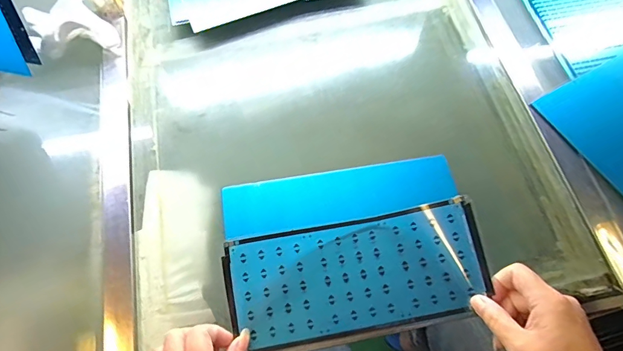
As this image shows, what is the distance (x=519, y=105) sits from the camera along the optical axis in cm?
47.4

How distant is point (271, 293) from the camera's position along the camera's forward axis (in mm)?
380

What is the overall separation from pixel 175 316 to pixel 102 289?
0.273 feet

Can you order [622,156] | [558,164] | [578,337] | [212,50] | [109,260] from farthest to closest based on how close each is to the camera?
[622,156] > [212,50] > [558,164] > [109,260] > [578,337]

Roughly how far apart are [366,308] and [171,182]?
0.253 meters

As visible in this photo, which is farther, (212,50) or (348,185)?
(212,50)

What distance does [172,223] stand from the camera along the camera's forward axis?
1.377 ft

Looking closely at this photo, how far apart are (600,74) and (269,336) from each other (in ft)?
1.865

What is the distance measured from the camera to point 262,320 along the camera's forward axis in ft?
1.221

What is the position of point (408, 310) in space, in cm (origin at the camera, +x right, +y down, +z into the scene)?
(9.4, 13.1, 37.9)

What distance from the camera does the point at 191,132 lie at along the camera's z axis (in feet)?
1.521

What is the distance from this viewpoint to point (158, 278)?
0.394 meters

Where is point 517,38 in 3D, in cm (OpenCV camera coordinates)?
(27.4, -18.2, 53.5)

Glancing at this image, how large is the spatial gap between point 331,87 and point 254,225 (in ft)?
0.644

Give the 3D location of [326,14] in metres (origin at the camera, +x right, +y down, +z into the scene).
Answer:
(0.020, -0.218, 0.536)

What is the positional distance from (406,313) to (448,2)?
16.30 inches

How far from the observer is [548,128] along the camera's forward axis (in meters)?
0.457

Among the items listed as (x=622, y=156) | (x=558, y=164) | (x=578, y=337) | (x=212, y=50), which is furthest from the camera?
(x=622, y=156)

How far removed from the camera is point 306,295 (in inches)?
15.09

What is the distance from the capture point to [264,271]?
38.0 centimetres

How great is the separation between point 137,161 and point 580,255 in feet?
1.607

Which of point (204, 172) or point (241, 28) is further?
point (241, 28)
